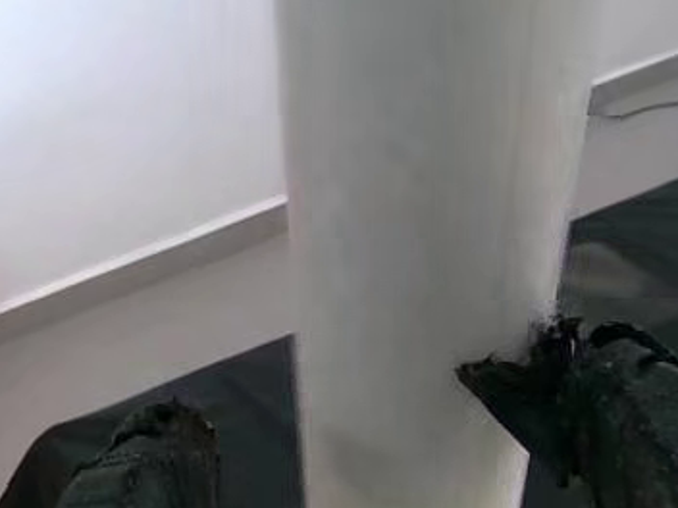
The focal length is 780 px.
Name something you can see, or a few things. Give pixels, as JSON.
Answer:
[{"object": "leg", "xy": [428, 253]}]

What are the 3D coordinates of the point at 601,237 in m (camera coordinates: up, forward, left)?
(0.008, 0.413, -0.136)

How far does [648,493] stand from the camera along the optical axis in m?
0.070

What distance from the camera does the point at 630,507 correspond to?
0.073 meters

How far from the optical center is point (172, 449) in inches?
3.26

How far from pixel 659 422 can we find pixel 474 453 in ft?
0.145

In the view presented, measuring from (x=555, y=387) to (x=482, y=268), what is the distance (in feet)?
0.056

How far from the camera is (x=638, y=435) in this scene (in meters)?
0.074

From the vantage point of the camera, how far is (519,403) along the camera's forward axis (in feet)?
0.305

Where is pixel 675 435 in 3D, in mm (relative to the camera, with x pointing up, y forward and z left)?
(-17, 71, -31)

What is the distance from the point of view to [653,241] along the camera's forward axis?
413 mm

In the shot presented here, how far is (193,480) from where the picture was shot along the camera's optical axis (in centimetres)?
8.5

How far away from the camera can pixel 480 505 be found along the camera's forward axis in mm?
124
